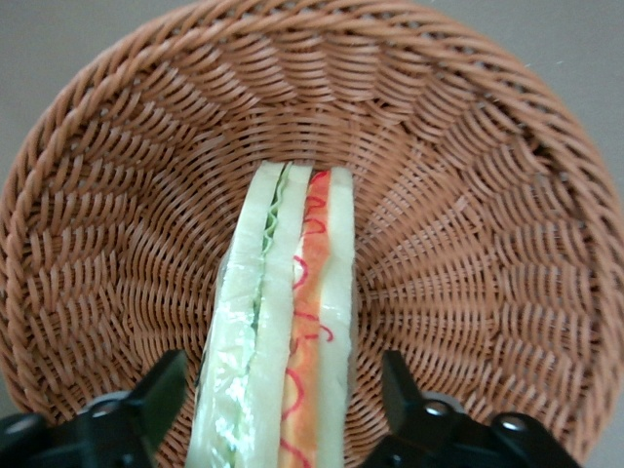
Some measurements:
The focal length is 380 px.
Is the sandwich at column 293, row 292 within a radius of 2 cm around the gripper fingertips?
no

